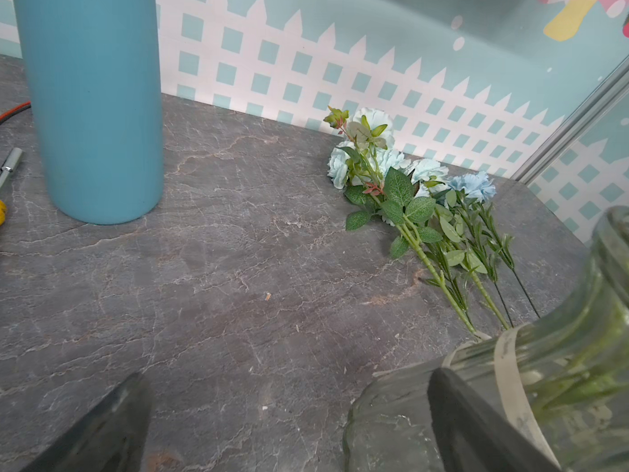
Question: Tell me the distance from the camera to point (466, 225). [cm]
Answer: ~50.2 cm

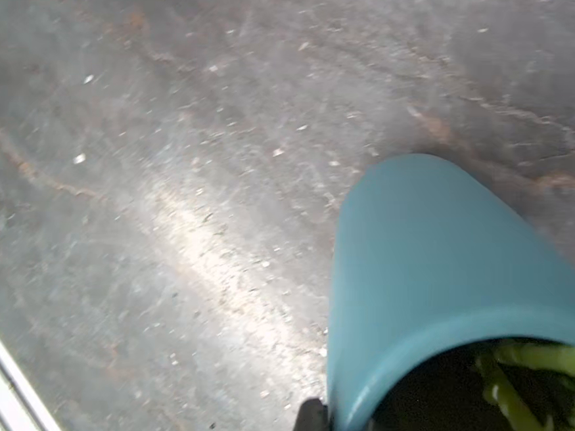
Question: Tell me the distance from the camera to point (37, 69). [cm]
Answer: ~37.7 cm

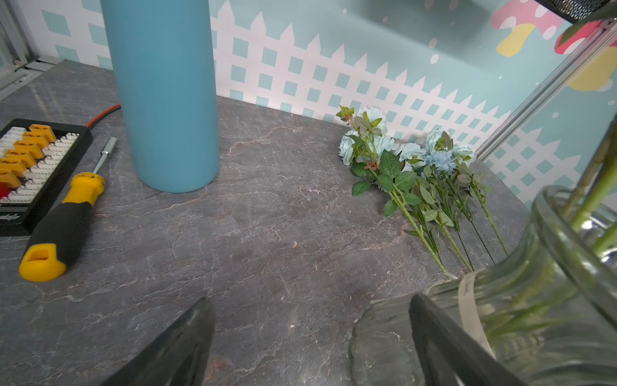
Question: Tell me the distance from the camera to point (100, 141). [cm]
Answer: ~29.2 cm

